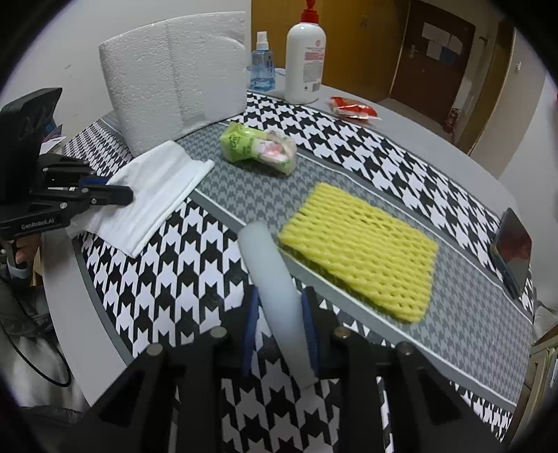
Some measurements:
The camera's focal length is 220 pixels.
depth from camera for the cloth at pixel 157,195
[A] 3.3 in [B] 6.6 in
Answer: [B] 6.6 in
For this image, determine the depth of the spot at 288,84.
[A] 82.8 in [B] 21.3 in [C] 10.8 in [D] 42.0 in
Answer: [C] 10.8 in
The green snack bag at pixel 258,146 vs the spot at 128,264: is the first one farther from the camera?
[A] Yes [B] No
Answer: [A] Yes
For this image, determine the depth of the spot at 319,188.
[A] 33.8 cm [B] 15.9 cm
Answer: [B] 15.9 cm
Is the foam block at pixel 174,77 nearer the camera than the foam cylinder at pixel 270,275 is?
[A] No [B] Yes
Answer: [A] No
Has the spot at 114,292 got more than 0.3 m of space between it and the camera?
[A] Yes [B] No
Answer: [B] No
